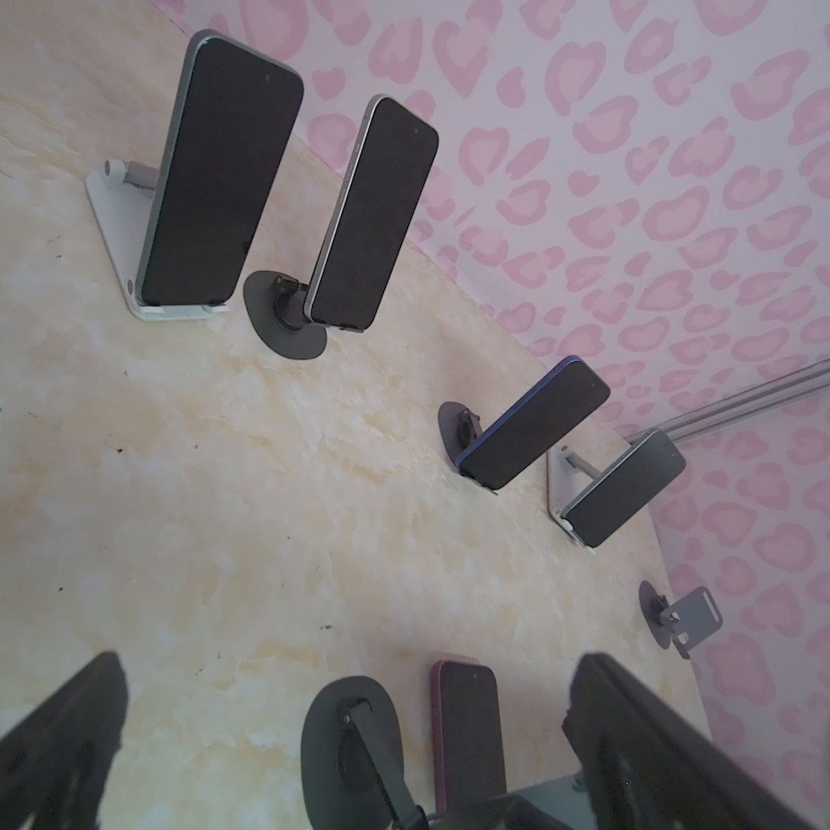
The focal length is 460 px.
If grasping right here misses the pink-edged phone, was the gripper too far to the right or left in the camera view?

left

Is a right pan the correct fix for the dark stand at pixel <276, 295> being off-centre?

no

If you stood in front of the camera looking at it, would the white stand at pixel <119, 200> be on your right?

yes

